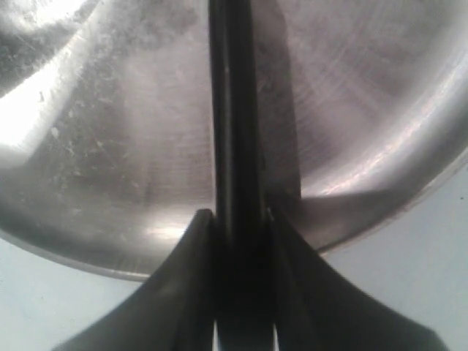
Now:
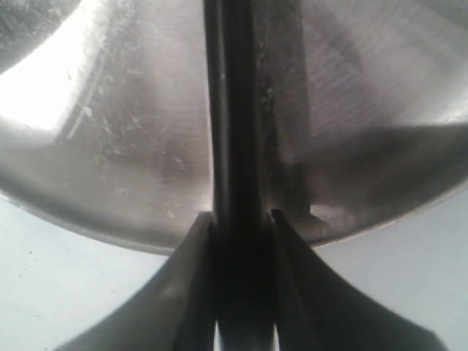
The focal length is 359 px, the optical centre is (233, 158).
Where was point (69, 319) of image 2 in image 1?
out of view
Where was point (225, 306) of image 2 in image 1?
moved
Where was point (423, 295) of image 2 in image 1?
out of view
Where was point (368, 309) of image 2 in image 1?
on the gripper
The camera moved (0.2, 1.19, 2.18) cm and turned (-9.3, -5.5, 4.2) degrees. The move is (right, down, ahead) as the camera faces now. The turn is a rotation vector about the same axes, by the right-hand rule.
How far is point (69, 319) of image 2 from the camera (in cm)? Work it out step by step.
Same point in image 1: out of view, so can't triangulate
Depth by eye ≈ 18.6 cm
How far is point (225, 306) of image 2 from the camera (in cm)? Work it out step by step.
Same point in image 1: it moved, so can't triangulate
Depth by eye ≈ 10.6 cm
